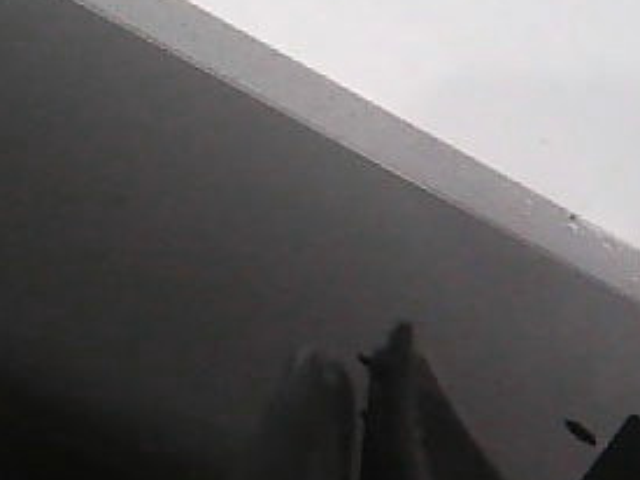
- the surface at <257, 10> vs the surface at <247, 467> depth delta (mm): 463
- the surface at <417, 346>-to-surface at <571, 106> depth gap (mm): 211
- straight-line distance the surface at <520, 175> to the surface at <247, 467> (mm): 518
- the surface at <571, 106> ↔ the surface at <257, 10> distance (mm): 167
